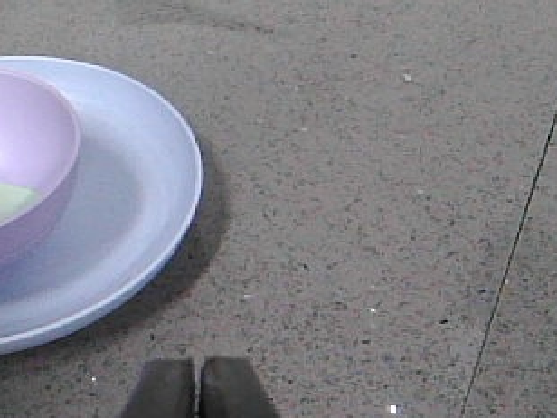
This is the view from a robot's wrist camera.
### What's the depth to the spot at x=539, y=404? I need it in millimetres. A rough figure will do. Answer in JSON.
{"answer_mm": 384}

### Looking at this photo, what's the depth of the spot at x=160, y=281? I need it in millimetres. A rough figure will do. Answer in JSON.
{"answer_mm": 427}

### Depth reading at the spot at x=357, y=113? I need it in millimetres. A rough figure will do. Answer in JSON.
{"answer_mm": 537}

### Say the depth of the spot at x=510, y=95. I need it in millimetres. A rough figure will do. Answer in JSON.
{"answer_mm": 554}

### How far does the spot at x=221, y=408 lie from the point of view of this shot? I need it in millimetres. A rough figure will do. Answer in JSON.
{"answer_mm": 102}

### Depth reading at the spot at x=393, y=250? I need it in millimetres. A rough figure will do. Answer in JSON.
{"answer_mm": 449}

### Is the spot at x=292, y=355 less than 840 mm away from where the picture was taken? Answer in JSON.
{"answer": true}

